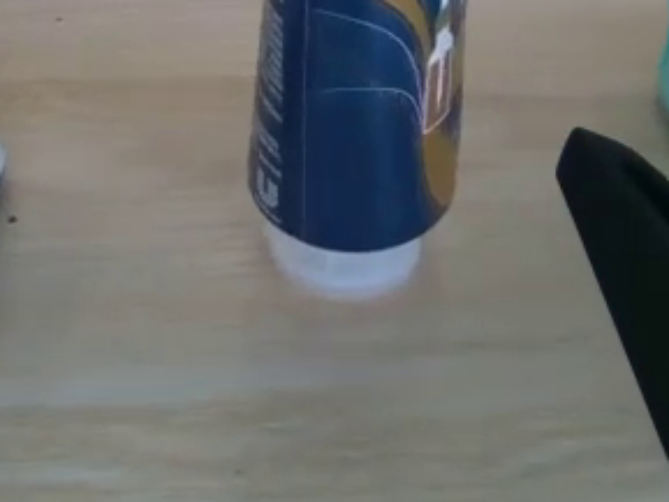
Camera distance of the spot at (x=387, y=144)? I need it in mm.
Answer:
169 millimeters.
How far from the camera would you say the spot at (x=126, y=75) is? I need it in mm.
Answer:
294 millimeters.
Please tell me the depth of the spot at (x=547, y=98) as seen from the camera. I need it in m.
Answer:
0.303 meters.
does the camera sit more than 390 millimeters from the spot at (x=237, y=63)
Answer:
No.
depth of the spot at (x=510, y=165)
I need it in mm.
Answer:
275 millimeters.
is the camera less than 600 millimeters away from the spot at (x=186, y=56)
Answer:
Yes.
